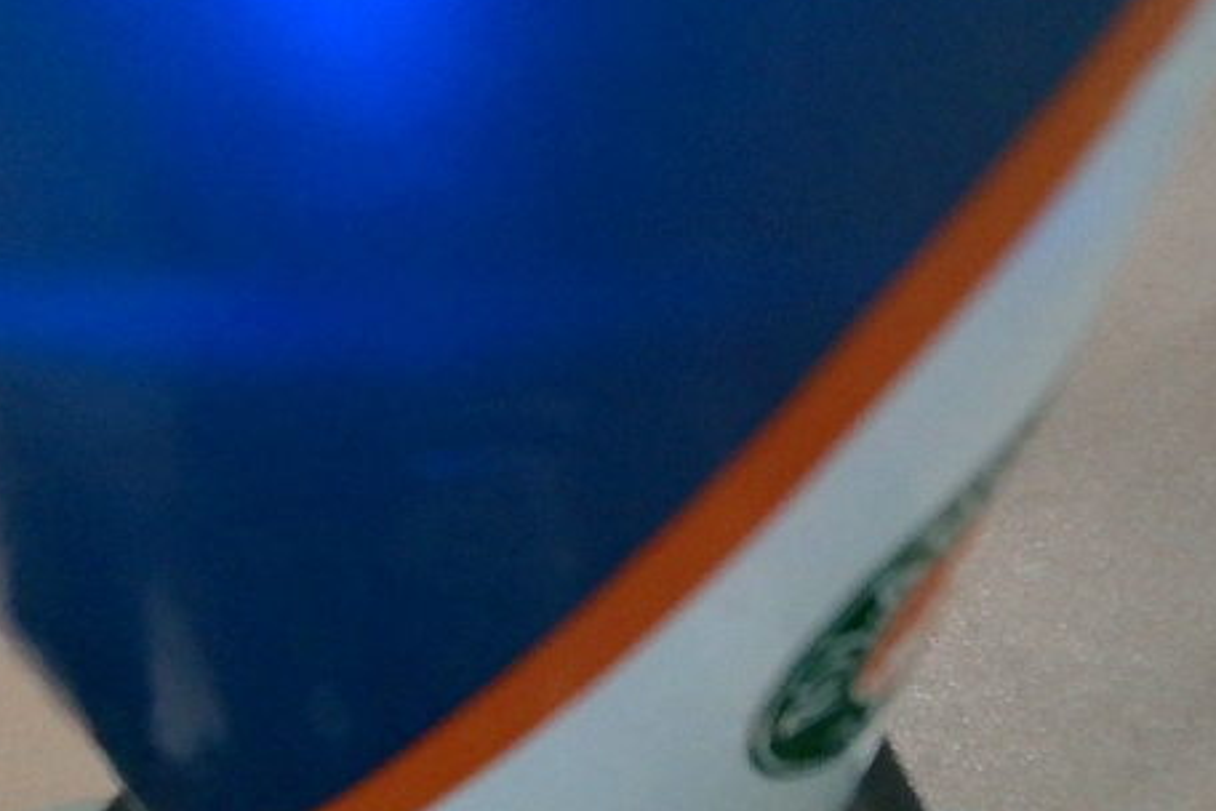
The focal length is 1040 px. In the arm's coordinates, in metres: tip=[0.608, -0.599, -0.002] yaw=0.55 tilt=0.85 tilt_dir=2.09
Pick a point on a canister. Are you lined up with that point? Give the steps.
Canister: pixel (542, 262)
Going straight down, the gripper lands at: (540, 767)
Error right in the picture ≈ 0.004 m
Error up in the picture ≈ -0.006 m, after correcting for the viewing angle (in raw pixels, the point is above the landing spot)
Picture right, in the arm's axes = (cos(yaw), sin(yaw)) = (cos(0.55), sin(0.55)) = (0.853, 0.523)
Picture up, in the arm's axes = (-sin(yaw), cos(yaw)) = (-0.523, 0.853)
Move = error right × picture right + error up × picture up = 0.004 × (0.853, 0.523) + (-0.006) × (-0.523, 0.853) = (0.007, -0.003) m
Target = tip + move = (0.608, -0.599) + (0.007, -0.003) = (0.615, -0.602) m
Length of the move = √(0.007² + (-0.003)²) = 0.008 m
Lined up (within 0.02 m)? 0.008 < 0.02, so yes
